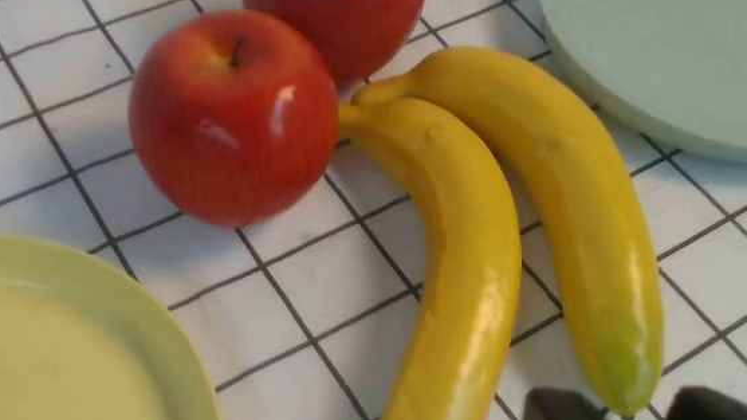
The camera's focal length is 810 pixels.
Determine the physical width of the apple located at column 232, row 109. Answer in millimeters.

77

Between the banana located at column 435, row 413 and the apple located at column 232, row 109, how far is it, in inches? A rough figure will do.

5

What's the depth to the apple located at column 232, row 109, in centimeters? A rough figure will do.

28

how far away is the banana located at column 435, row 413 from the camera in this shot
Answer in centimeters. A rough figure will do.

26

